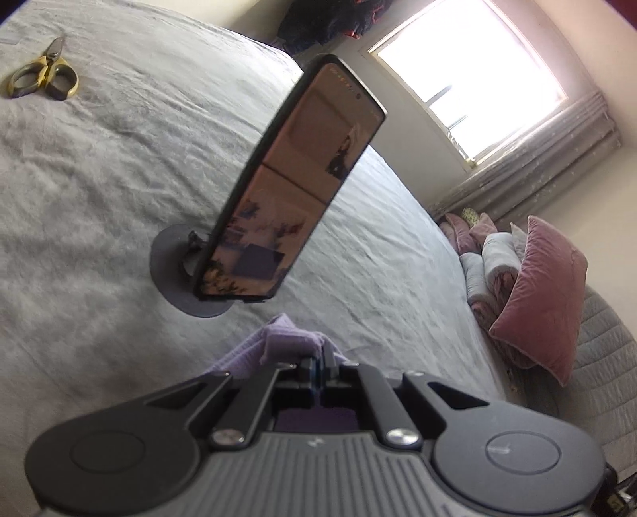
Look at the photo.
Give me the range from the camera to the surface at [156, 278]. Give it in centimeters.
20
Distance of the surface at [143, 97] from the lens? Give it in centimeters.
29
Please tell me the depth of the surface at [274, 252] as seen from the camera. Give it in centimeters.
20
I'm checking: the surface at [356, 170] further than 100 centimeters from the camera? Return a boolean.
false
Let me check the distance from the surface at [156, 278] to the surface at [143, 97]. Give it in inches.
11
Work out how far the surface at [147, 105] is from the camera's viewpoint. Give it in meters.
0.29
